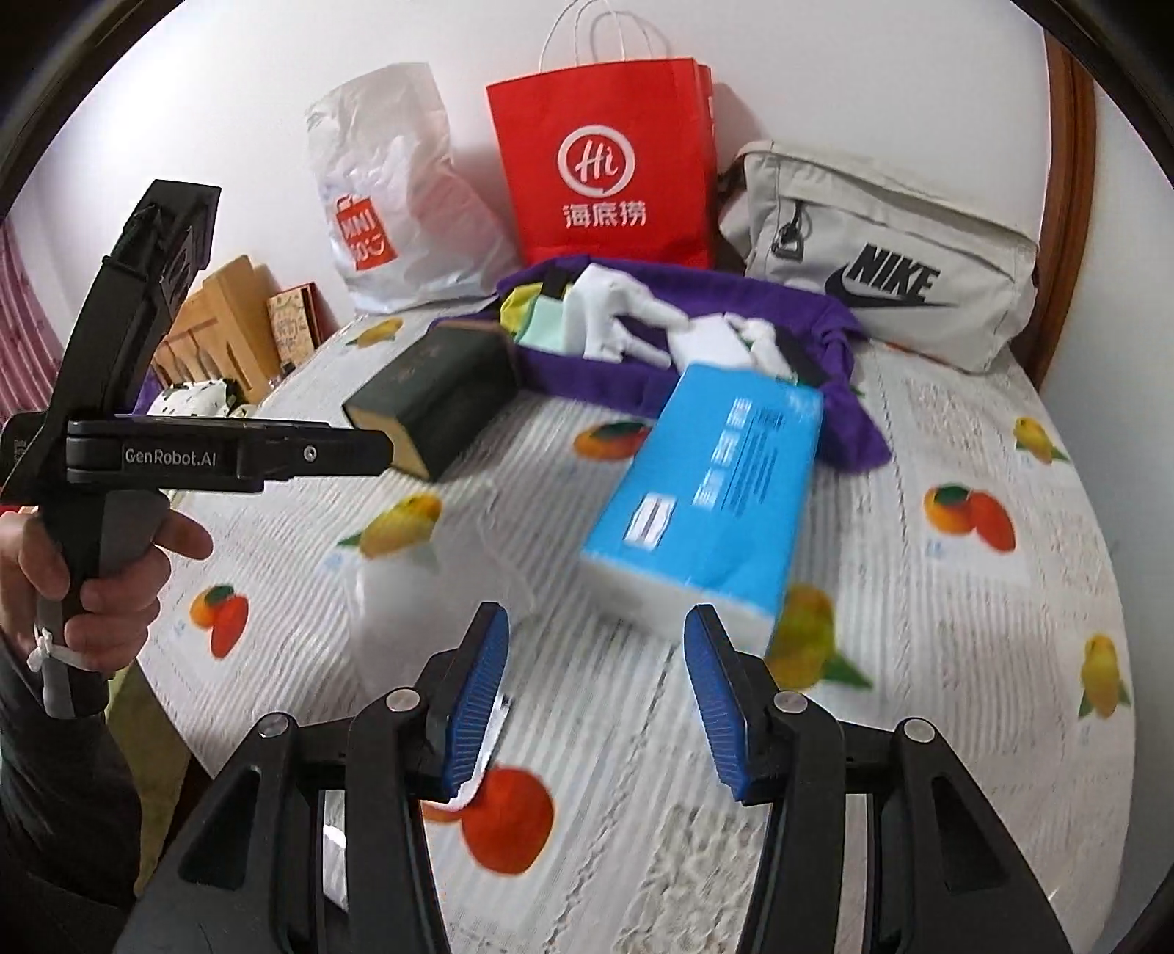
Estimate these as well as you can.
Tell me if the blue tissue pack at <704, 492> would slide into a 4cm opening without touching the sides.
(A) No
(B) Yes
A
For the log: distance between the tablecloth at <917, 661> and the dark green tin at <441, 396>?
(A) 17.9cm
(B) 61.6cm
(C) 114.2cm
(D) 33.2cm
D
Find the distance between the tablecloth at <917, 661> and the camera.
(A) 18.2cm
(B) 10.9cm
A
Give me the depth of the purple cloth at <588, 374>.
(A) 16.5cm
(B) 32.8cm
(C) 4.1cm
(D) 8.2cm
B
